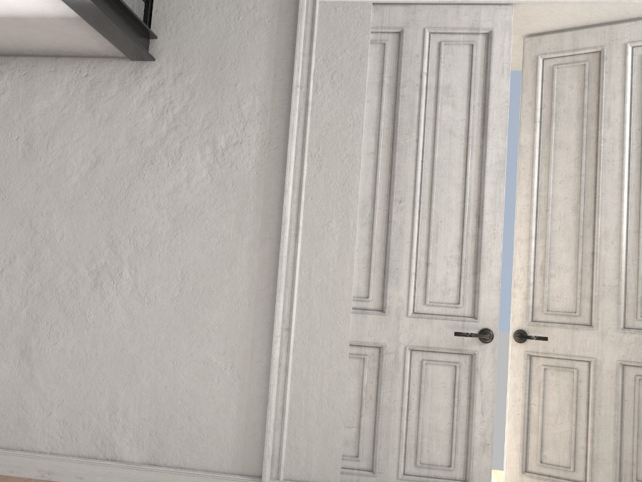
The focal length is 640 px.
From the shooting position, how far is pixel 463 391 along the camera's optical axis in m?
3.36

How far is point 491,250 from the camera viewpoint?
3.40m

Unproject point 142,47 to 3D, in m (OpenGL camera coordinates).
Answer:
(-1.01, 1.09, -3.61)

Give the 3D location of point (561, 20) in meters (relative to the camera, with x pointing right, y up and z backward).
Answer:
(1.40, 1.28, -3.68)

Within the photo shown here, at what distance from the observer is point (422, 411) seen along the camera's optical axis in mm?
3371

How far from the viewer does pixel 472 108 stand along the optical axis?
138 inches

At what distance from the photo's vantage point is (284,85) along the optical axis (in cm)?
365

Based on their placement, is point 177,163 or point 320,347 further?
point 177,163

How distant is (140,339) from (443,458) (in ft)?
5.88

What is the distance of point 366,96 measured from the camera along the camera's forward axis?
361 cm

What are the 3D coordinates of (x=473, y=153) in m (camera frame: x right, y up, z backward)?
(0.84, 0.48, -3.48)

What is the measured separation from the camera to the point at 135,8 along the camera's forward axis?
12.6ft

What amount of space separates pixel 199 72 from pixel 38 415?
2184 mm

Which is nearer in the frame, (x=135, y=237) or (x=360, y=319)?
(x=360, y=319)

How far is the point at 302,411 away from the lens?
3438 millimetres

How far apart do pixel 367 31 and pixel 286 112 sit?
2.13 ft

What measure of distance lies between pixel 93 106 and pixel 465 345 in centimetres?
256

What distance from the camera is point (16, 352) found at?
3.73 meters

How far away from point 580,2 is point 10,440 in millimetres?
4025

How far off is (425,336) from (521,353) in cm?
68
